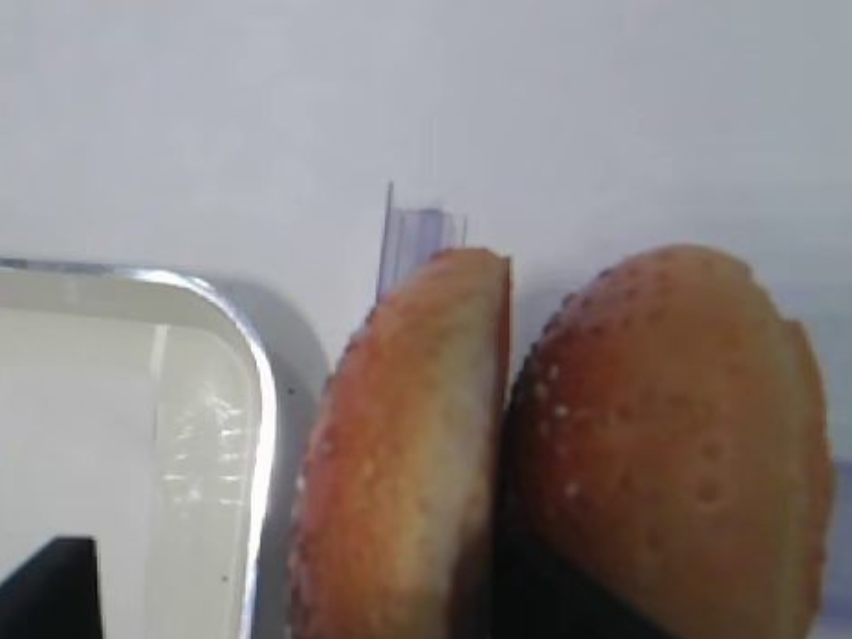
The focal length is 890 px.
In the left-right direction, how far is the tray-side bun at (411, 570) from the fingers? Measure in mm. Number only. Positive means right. 13
